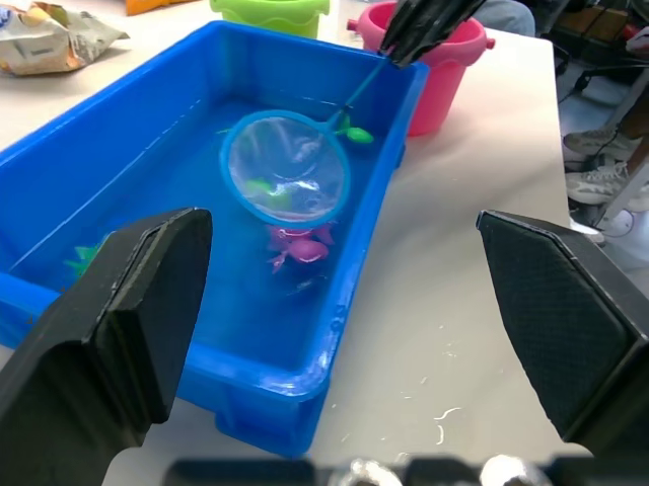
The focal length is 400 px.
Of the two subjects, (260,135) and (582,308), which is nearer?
(582,308)

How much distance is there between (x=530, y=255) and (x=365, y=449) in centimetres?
11.7

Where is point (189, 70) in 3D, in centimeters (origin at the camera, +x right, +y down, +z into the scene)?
(-10.1, -13.2, 29.9)

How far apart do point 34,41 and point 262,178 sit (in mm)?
293

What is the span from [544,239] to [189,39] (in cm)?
30.0

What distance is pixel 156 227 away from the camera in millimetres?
73

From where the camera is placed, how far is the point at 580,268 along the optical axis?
0.06 m

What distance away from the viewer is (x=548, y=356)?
7.1 centimetres

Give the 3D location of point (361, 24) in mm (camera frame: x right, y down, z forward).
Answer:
(33, -184, 329)

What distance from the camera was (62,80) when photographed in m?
0.39

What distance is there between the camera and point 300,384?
8.8 cm

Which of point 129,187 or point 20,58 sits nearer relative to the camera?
point 129,187

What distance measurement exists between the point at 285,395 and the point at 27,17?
0.42 metres

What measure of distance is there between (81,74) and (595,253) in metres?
0.47

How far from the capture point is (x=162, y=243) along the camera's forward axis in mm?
68

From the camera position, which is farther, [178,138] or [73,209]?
[178,138]

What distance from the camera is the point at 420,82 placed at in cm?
24.9

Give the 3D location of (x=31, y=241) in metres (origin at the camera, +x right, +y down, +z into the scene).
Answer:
(-0.150, -0.002, 0.203)

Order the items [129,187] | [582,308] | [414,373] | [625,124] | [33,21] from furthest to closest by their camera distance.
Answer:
[625,124] → [33,21] → [129,187] → [414,373] → [582,308]

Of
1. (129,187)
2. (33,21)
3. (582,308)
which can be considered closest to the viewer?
(582,308)

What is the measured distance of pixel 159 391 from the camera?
0.07m

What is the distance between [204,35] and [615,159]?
1737 mm

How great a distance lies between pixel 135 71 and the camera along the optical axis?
0.816 ft
